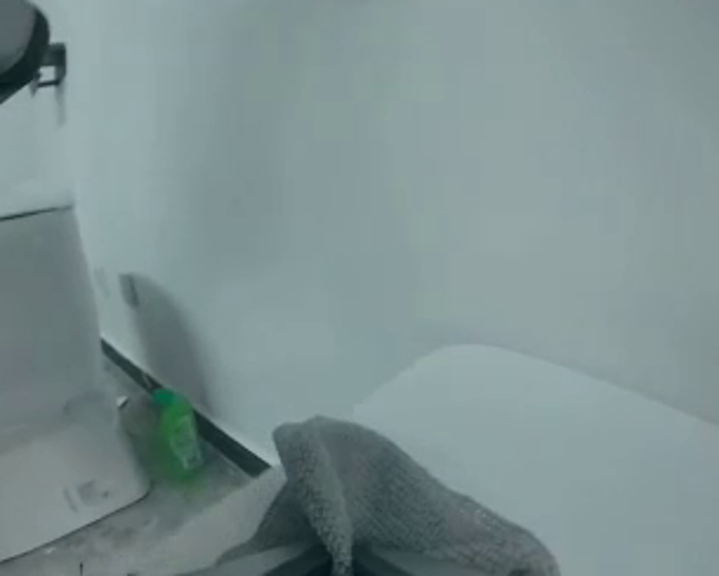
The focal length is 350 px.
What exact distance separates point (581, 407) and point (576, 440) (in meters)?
0.031

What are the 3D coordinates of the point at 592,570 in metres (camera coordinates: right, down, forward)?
(0.089, 0.099, 0.093)

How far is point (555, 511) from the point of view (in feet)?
0.393

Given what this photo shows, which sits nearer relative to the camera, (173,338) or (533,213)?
(533,213)

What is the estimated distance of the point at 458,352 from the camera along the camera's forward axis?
24.3 cm

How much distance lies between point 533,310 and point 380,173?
20.2 centimetres

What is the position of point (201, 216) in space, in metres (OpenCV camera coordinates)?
(-0.267, -0.130, 0.588)

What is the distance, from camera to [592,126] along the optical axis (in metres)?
0.246

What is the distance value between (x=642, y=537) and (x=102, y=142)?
3.718ft

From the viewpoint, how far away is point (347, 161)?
395 mm

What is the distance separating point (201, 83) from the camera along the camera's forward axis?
1.682 feet

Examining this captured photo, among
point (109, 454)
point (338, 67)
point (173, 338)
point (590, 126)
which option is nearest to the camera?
point (590, 126)

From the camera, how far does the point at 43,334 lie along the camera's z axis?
18.02 inches

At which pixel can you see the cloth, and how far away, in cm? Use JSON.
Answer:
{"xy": [394, 496], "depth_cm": 10.3}

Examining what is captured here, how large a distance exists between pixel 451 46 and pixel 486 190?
13.2 centimetres

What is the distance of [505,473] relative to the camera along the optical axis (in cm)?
14.1

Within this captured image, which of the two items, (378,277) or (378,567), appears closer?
(378,567)

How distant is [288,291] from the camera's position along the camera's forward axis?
0.503 meters

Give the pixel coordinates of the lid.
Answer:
(689,496)
